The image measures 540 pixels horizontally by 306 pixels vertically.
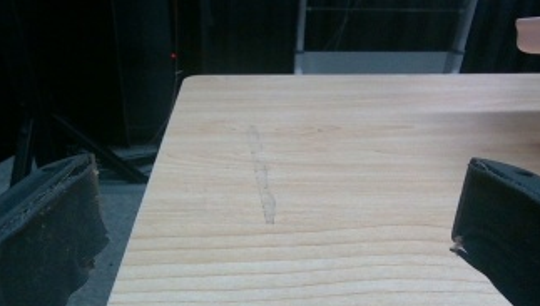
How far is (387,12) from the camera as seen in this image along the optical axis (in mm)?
1529

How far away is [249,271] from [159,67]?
135.4cm

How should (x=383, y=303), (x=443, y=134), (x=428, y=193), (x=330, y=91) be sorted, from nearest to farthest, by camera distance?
(x=383, y=303)
(x=428, y=193)
(x=443, y=134)
(x=330, y=91)

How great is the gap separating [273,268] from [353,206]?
0.263 ft

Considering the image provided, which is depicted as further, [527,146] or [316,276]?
[527,146]

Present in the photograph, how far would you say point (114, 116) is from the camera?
4.738ft

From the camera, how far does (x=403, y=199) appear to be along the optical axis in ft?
0.841

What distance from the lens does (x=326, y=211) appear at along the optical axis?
0.241 m

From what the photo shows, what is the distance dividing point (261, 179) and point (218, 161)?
0.044 m

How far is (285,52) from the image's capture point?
59.87 inches

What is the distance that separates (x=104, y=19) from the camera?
1269 mm

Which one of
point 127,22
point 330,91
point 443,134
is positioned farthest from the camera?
point 127,22

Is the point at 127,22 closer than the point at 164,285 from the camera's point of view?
No

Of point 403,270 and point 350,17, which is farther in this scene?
point 350,17

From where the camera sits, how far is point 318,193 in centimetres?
26.1

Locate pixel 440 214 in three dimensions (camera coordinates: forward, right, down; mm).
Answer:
(243, 110, 40)

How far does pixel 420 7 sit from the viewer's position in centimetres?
154.0

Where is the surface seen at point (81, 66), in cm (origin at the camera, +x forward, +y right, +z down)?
(132.1, -71.4, -32.8)

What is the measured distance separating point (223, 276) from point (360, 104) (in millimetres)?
287

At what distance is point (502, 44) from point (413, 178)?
180.6 centimetres

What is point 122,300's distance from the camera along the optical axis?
0.171 meters

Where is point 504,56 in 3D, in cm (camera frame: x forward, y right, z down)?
(175.3, 107.8, -44.8)

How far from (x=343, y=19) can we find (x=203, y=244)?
1.472m
